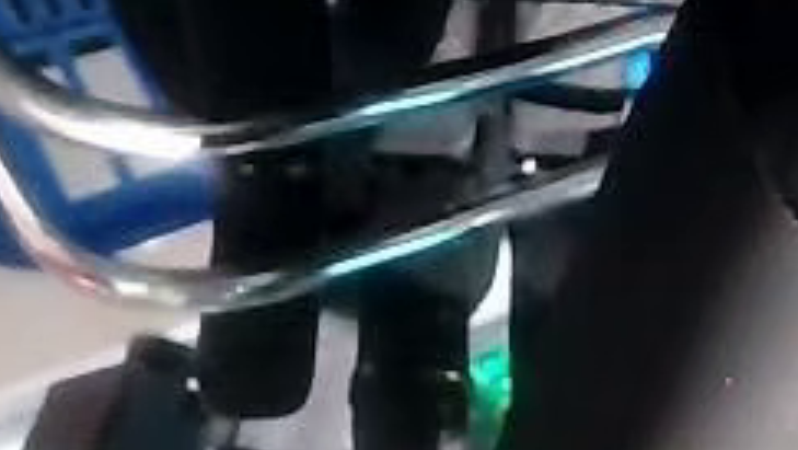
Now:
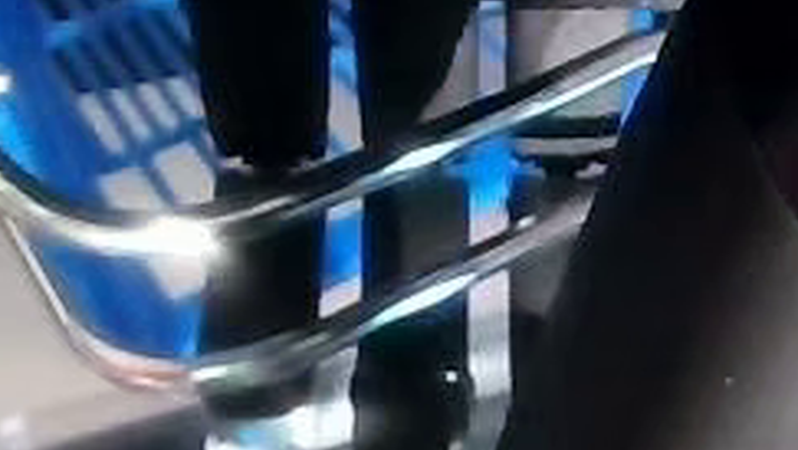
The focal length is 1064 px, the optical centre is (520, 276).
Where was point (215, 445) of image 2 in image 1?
hidden
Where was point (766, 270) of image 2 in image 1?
on the gripper
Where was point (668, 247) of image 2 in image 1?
on the gripper
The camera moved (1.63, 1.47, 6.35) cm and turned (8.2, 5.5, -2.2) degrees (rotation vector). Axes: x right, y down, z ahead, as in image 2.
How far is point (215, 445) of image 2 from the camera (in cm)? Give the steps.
Match in image 1: hidden, so can't triangulate
Depth ≈ 35.6 cm
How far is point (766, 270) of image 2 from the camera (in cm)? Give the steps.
Match in image 1: it moves with the camera, so can't triangulate
Depth ≈ 6.6 cm
